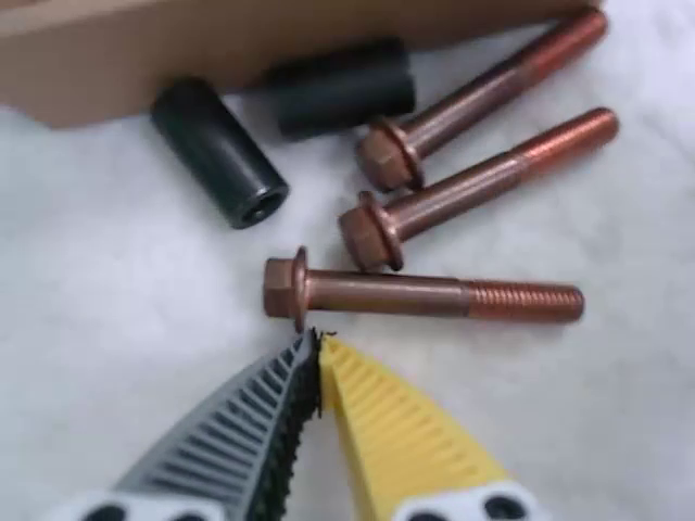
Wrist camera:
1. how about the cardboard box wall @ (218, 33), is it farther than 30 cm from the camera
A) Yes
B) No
B
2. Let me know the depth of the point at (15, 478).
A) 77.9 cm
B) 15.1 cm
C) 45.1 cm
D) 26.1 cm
B
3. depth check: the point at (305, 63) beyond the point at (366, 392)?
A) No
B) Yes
B
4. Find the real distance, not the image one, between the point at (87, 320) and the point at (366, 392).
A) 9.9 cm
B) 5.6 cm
A
